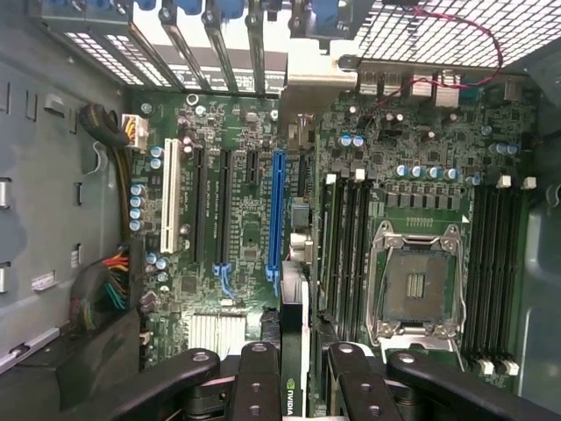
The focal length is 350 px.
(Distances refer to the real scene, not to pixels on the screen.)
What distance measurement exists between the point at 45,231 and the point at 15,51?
8.8cm

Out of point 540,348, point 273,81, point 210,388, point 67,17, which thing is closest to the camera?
point 210,388

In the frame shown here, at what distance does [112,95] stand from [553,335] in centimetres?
36.8

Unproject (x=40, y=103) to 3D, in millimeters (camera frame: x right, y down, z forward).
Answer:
(-121, -56, 173)

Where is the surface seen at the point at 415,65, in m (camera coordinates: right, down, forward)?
(0.094, -0.103, 0.236)

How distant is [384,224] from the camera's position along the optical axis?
0.908 feet

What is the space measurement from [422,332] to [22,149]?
292 millimetres

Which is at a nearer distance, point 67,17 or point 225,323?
point 67,17

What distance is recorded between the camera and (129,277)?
0.817ft

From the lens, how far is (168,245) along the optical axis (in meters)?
0.261

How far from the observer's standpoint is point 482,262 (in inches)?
10.99

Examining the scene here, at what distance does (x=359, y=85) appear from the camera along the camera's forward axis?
0.845 ft

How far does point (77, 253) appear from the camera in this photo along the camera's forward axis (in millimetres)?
215

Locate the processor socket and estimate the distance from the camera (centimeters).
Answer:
(416, 281), 27.9 centimeters

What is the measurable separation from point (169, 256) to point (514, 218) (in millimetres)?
277

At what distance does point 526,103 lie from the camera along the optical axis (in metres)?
0.275

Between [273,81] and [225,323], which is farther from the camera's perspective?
[225,323]

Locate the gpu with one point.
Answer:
[290, 396]

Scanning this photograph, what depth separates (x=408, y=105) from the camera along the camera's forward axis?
0.270m
